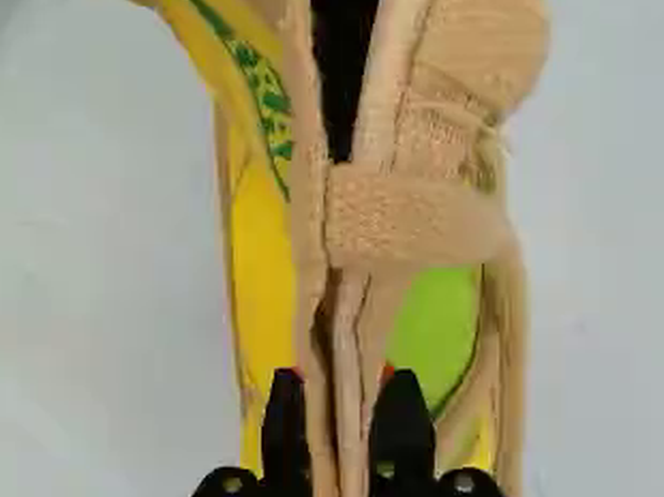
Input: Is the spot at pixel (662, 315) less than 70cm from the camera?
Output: no
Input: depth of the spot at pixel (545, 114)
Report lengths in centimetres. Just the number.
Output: 82.9
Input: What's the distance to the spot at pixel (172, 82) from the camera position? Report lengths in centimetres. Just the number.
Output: 85.4
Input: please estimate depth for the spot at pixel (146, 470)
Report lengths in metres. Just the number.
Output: 0.910
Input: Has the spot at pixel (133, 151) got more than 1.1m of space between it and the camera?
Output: no
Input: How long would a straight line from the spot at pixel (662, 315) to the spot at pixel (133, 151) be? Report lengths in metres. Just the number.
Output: 0.931
